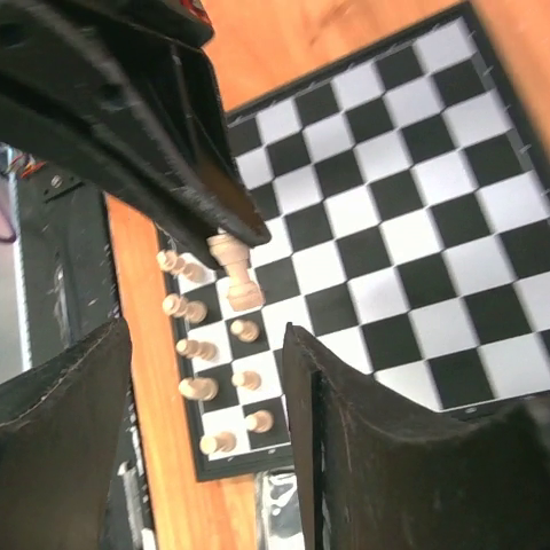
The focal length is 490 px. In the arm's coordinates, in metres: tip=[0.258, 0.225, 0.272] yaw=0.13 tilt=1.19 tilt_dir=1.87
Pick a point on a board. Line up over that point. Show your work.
Board: pixel (426, 262)
Spot straight below the gripper: (349, 378)
Offset right in the image ≈ 0.062 m
Offset up in the image ≈ 0.080 m
Image right, in the arm's axes = (cos(yaw), sin(yaw)) = (cos(0.13), sin(0.13)) = (0.992, 0.130)
Image up, in the arm's axes = (-sin(yaw), cos(yaw)) = (-0.130, 0.992)
Move = offset right × image right + offset up × image up = 0.062 × (0.992, 0.130) + 0.080 × (-0.130, 0.992) = (0.051, 0.087) m
Goal = tip + move = (0.258, 0.225) + (0.051, 0.087) = (0.309, 0.312) m
Distance to move = √(0.051² + 0.087²) = 0.101 m
Lined up to begin with (within 0.02 m)? 0.101 ≥ 0.02, so no
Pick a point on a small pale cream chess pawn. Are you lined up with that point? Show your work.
Small pale cream chess pawn: pixel (190, 348)
Spot straight below the gripper: (349, 378)
Offset right in the image ≈ -0.123 m
Offset up in the image ≈ 0.026 m
Image right, in the arm's axes = (cos(yaw), sin(yaw)) = (cos(0.13), sin(0.13)) = (0.992, 0.130)
Image up, in the arm's axes = (-sin(yaw), cos(yaw)) = (-0.130, 0.992)
Move = offset right × image right + offset up × image up = -0.123 × (0.992, 0.130) + 0.026 × (-0.130, 0.992) = (-0.125, 0.010) m
Goal = tip + move = (0.258, 0.225) + (-0.125, 0.010) = (0.133, 0.235) m
Distance to move = √((-0.125)² + 0.010²) = 0.125 m
Lined up (within 0.02 m)? 0.125 ≥ 0.02, so no
